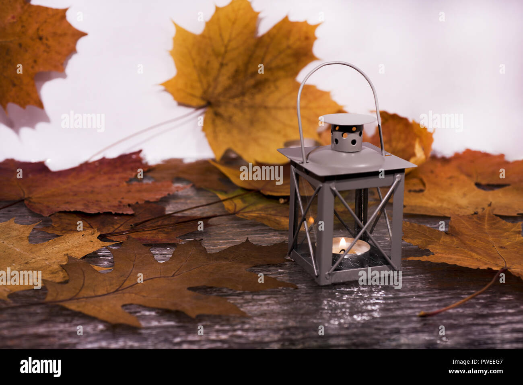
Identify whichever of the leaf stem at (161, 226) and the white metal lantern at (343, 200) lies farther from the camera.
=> the leaf stem
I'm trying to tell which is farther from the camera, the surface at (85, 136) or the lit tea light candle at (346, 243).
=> the surface at (85, 136)
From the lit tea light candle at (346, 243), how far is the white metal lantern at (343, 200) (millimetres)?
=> 53 millimetres
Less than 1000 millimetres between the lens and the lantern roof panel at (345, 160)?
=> yep
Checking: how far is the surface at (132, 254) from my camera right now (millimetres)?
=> 678 millimetres
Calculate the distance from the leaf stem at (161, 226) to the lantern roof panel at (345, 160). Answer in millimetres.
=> 215 millimetres
